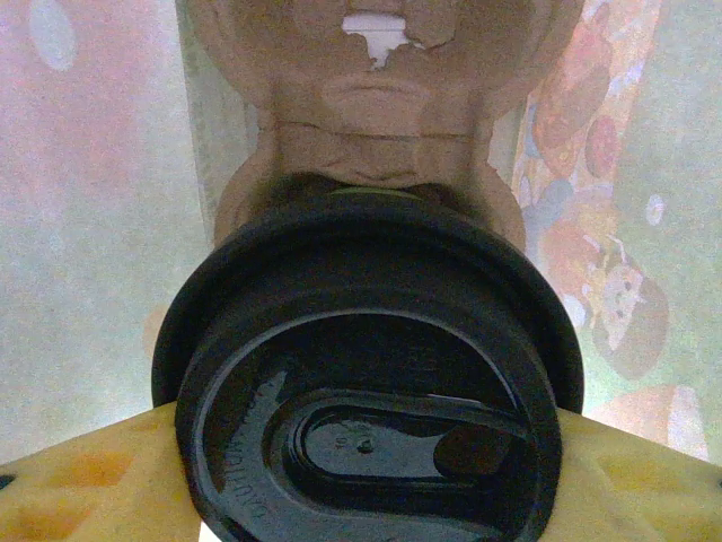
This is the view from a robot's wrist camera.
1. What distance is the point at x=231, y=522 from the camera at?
8.4 centimeters
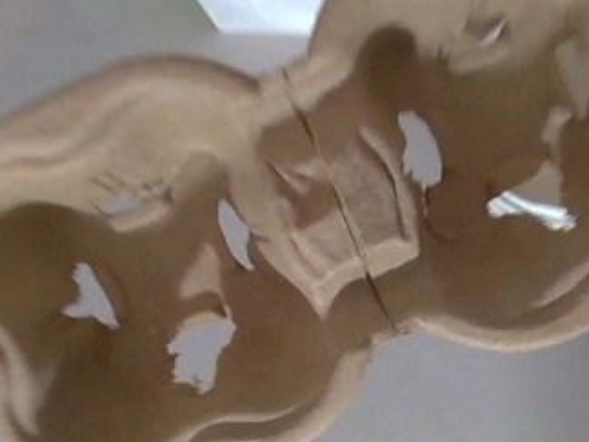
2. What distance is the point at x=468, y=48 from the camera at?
19.8 centimeters
